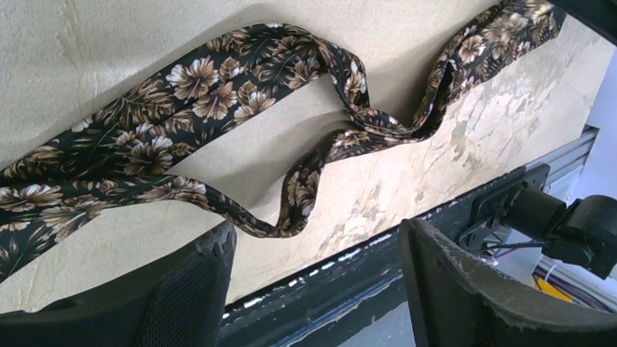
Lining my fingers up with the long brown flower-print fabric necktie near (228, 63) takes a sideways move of 0.052 m left.
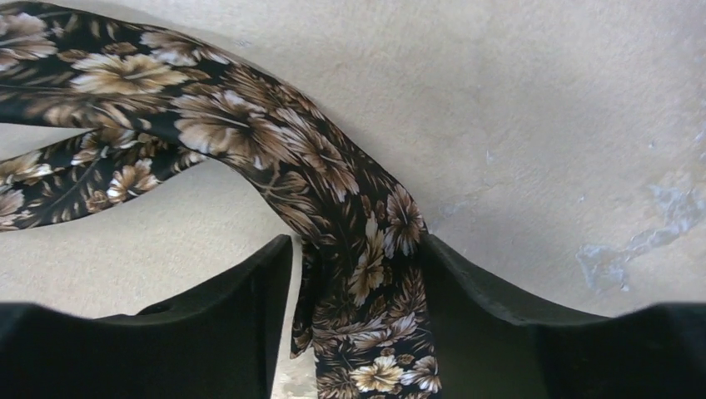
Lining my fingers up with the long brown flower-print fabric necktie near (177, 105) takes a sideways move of 0.040 m left.
